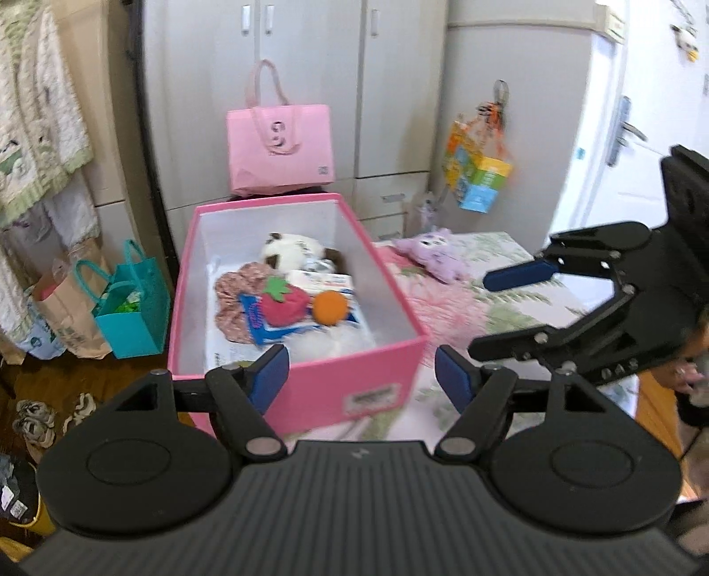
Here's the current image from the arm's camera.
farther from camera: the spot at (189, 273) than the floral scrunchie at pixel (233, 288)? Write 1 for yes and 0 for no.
0
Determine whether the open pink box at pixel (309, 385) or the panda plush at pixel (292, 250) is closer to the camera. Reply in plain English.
Between the open pink box at pixel (309, 385) and the panda plush at pixel (292, 250), the one more in the foreground is the open pink box.
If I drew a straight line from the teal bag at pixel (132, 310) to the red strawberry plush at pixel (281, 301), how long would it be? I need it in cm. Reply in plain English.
The 3D distance between the teal bag at pixel (132, 310) and the red strawberry plush at pixel (281, 301) comes to 77.9 centimetres.
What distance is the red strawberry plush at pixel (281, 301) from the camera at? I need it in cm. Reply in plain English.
In camera coordinates, the red strawberry plush at pixel (281, 301) has a depth of 33.6 centimetres.
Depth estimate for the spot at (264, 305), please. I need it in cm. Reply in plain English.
The spot at (264, 305) has a depth from the camera of 34.0 centimetres.
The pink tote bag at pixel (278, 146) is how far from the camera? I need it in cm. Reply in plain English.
From where the picture was taken, the pink tote bag at pixel (278, 146) is about 91.6 centimetres away.
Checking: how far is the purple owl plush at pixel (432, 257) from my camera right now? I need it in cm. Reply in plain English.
The purple owl plush at pixel (432, 257) lies at roughly 49.8 centimetres from the camera.
